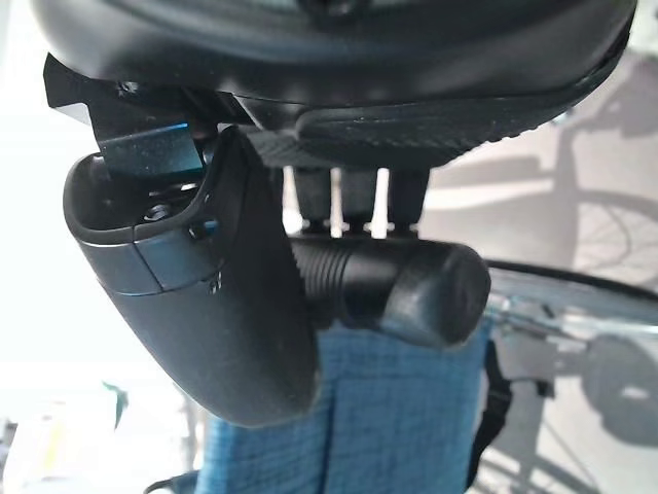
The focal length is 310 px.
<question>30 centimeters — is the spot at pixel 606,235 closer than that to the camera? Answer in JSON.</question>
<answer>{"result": false}</answer>
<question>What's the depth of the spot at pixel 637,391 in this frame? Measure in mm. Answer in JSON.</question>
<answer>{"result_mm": 525}</answer>
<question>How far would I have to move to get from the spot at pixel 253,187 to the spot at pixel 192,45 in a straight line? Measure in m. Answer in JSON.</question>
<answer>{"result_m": 0.027}</answer>
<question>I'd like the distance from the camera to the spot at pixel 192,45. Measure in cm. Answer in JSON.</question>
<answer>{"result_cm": 4.2}</answer>
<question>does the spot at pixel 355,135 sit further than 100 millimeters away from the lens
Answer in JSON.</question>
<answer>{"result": false}</answer>
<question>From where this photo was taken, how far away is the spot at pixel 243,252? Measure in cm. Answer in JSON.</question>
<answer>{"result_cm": 6.1}</answer>
